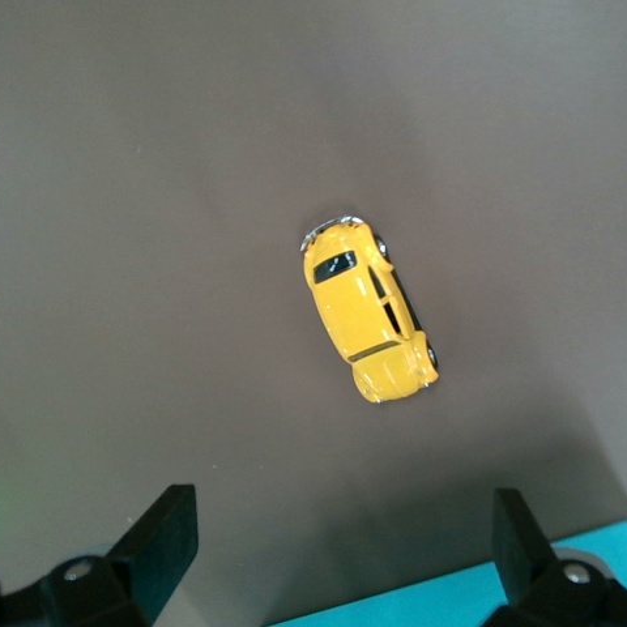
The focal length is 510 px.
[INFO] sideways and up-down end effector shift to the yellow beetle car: right by 0.004 metres; up by 0.049 metres
